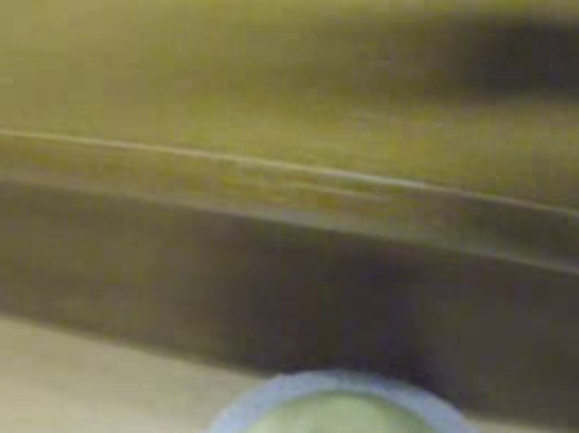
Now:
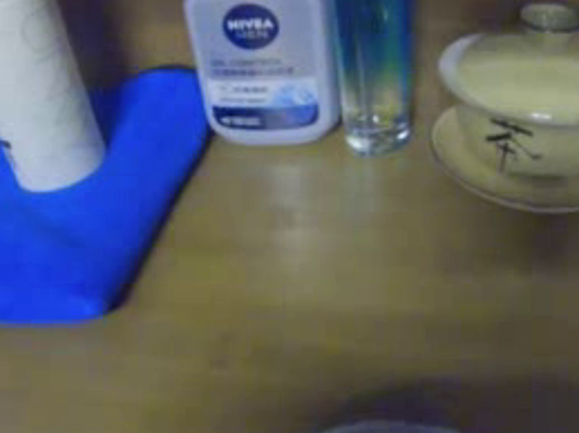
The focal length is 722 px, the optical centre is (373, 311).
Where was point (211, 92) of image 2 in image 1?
out of view
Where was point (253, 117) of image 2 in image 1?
out of view
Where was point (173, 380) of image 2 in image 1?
out of view
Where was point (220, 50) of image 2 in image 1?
out of view
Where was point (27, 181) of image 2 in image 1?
out of view
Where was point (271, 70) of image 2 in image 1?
out of view
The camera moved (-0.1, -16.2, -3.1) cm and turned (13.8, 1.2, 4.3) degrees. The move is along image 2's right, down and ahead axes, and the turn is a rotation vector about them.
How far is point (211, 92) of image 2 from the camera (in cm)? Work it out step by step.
Same point in image 1: out of view, so can't triangulate
Depth by eye ≈ 30.0 cm
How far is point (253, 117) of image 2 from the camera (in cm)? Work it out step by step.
Same point in image 1: out of view, so can't triangulate
Depth by eye ≈ 30.7 cm
